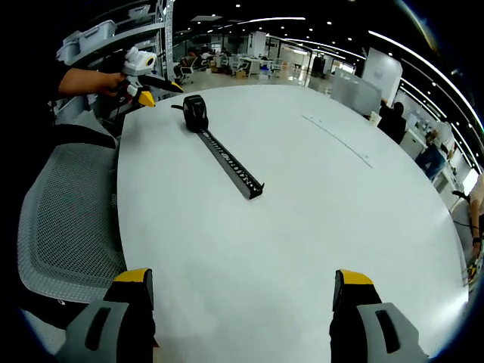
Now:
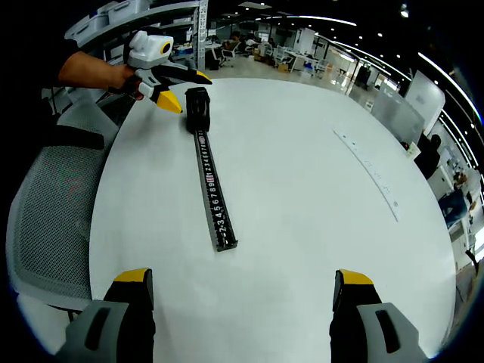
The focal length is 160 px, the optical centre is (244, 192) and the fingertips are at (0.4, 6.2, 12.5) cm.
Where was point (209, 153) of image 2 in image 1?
[220, 145]
